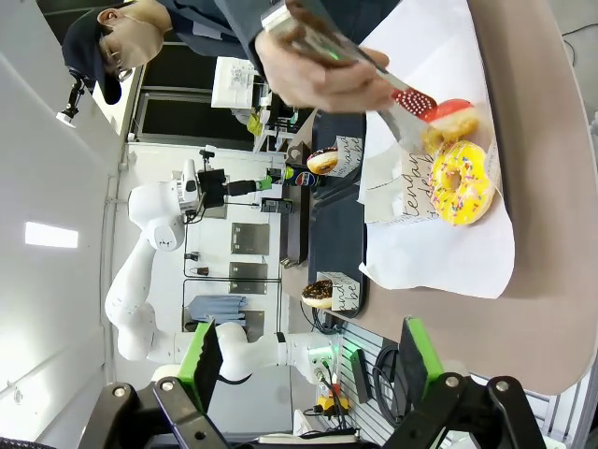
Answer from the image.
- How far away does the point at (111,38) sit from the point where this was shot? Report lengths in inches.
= 23.6
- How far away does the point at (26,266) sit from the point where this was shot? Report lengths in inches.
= 78.8
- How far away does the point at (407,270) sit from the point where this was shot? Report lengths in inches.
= 17.2
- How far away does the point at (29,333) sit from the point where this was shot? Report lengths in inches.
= 76.3
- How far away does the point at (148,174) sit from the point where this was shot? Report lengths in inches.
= 148.1
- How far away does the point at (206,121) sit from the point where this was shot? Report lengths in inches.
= 157.7
